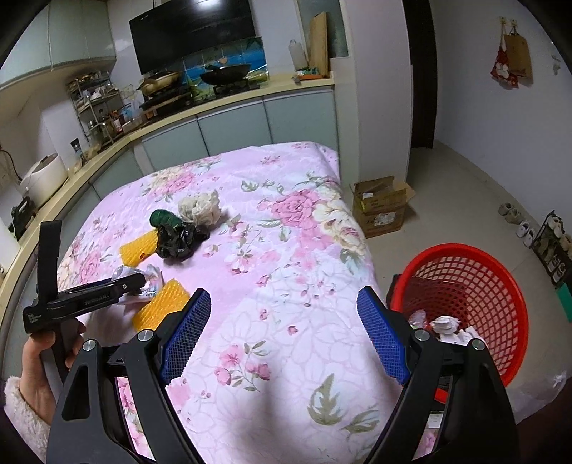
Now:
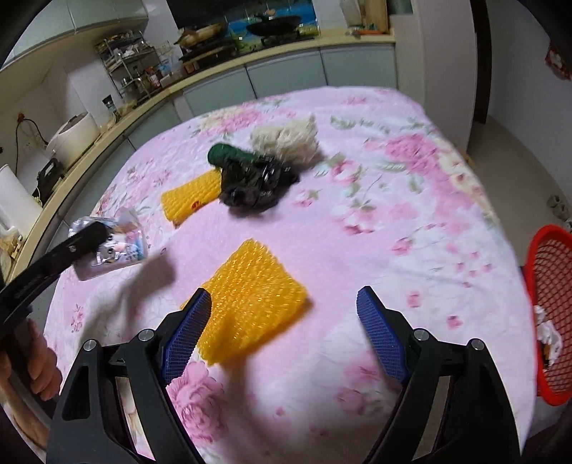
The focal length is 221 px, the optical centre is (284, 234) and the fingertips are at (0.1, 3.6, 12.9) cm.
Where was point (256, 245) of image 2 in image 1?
[175, 283]
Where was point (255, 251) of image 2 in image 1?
[174, 286]
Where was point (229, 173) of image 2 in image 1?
[161, 235]
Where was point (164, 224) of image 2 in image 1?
[123, 268]
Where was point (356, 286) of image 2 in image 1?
[229, 307]
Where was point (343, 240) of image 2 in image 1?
[228, 278]
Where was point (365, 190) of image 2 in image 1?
[249, 242]
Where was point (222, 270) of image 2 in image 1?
[155, 298]
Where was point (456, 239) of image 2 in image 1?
[306, 273]
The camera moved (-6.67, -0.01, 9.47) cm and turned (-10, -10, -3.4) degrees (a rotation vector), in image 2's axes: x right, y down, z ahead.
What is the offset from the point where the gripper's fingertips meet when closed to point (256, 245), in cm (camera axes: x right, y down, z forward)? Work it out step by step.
Match in image 1: (175, 283)
Lens distortion: too large to triangulate
Depth: about 15.4 cm
Right of the camera = (x - centre x) * depth / focal length = (256 - 284) * 15.4 / 221 = -2.0 cm
Down from the camera = (y - centre y) * depth / focal length = (245 - 234) * 15.4 / 221 = 0.8 cm
Offset = (right, down, depth) - fingertips = (-2.0, 0.8, 15.4) - (0.1, 3.6, 12.9) = (-2.1, -2.8, 2.5) cm
If I closed now, would that point be between the fingertips? no
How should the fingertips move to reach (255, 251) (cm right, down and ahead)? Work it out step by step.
Match in image 1: (174, 286)
Lens distortion: too large to triangulate
Depth: about 15.2 cm
Right of the camera = (x - centre x) * depth / focal length = (255 - 284) * 15.2 / 221 = -2.0 cm
Down from the camera = (y - centre y) * depth / focal length = (251 - 234) * 15.2 / 221 = 1.2 cm
Offset = (right, down, depth) - fingertips = (-2.0, 1.2, 15.2) - (0.1, 3.6, 12.9) = (-2.1, -2.4, 2.3) cm
If I closed now, would that point be between the fingertips? no
